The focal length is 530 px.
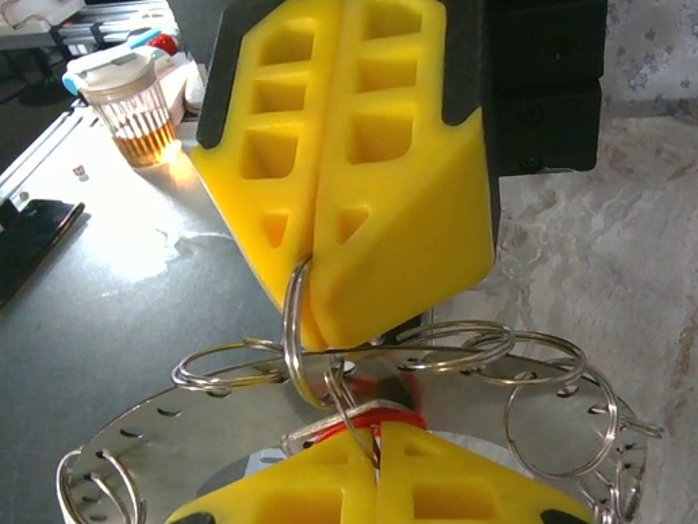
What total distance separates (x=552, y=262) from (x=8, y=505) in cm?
47.7

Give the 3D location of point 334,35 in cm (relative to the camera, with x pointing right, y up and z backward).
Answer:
(-0.3, 4.1, -9.5)

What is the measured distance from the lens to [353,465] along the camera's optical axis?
0.252ft

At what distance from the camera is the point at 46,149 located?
0.77m

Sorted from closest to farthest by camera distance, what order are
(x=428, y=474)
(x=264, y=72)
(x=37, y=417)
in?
(x=428, y=474), (x=264, y=72), (x=37, y=417)

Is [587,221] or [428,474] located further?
[587,221]

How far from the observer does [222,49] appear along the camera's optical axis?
10.2cm

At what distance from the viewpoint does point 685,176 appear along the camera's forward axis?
53.7 cm

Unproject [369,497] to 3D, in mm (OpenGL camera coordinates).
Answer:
(3, -30, -68)

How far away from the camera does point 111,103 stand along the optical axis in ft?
2.06

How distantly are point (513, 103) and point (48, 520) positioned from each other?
1.373ft

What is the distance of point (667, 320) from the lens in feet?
1.37

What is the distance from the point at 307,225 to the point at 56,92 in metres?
3.40

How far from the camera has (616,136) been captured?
605 mm

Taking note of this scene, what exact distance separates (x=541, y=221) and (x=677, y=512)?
28.2 cm

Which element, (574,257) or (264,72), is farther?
(574,257)

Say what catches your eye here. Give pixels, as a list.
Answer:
- key (321,431)
- keyring (291,328)

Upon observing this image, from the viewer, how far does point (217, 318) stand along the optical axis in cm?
49.2
